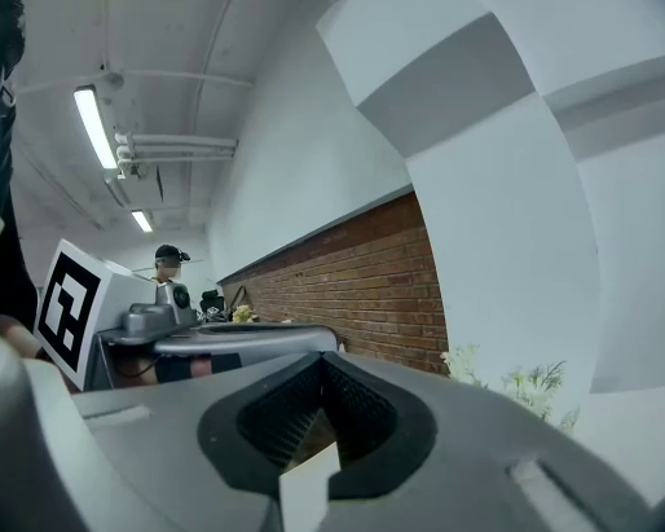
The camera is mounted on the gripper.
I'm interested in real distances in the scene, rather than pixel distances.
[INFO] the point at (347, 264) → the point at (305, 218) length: 13.7 inches
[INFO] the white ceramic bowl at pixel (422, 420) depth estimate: white ceramic bowl not visible
